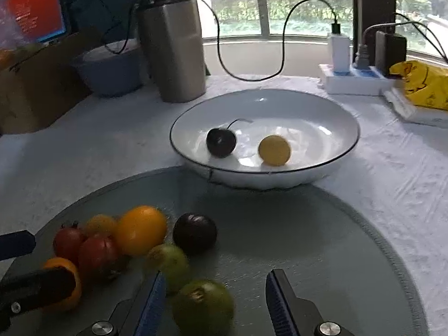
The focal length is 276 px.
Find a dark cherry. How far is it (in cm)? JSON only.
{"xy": [220, 141], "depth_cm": 23.5}
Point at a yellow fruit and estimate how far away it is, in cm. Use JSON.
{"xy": [274, 150], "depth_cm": 22.3}
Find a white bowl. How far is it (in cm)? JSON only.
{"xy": [336, 122], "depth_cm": 25.1}
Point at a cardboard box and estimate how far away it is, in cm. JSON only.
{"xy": [26, 90], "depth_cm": 34.4}
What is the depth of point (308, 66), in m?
1.609
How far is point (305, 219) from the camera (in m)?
0.191
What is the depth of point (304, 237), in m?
0.179
